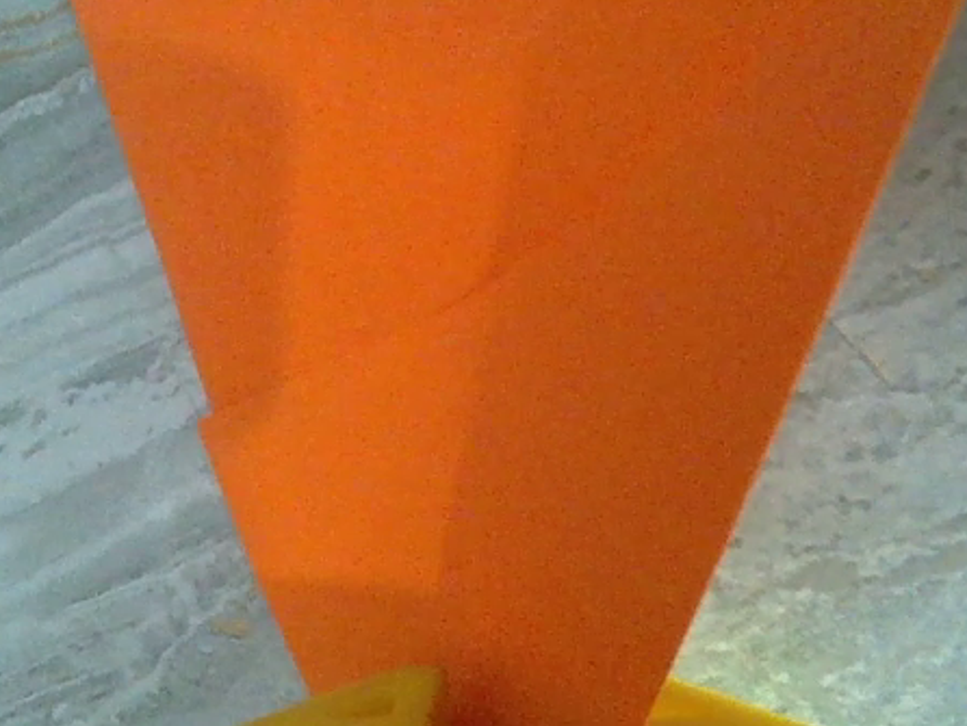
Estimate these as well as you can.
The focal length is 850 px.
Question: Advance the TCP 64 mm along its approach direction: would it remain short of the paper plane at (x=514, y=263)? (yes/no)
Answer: No

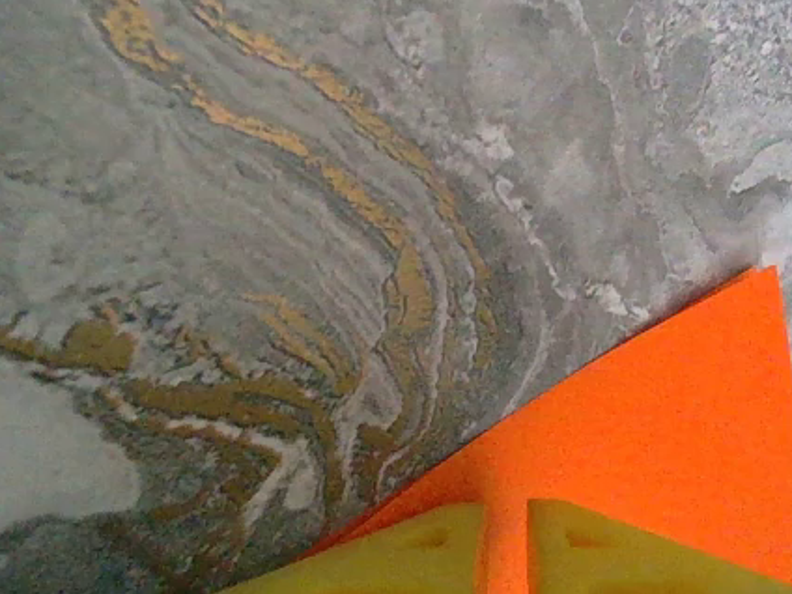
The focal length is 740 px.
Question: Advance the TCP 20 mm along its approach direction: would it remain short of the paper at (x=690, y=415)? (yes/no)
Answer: Yes

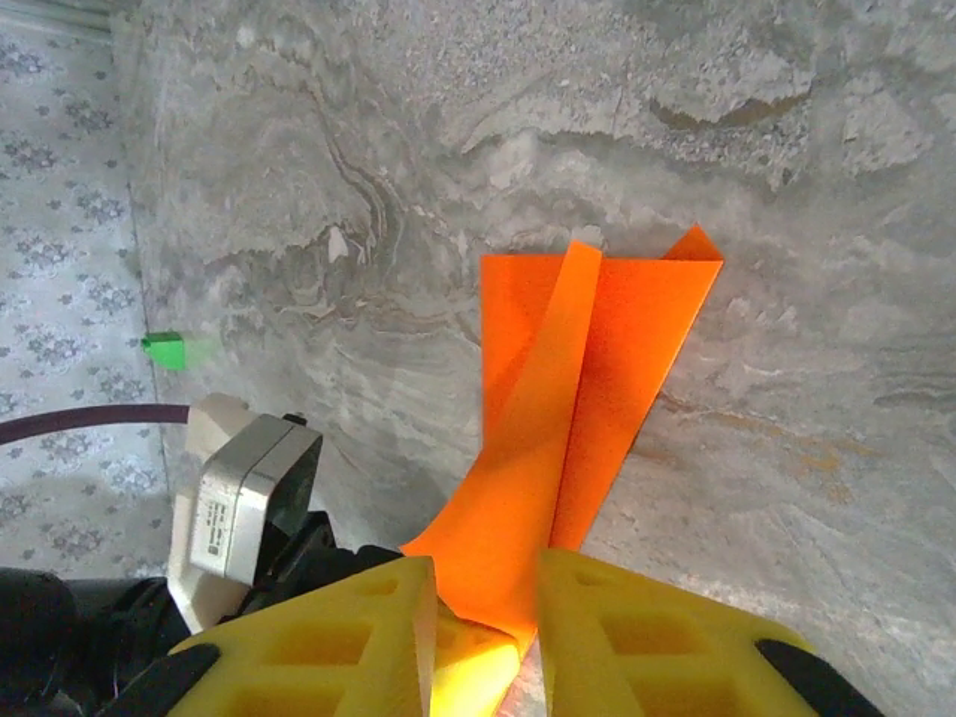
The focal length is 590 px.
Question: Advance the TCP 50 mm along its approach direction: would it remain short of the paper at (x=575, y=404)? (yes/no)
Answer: Yes

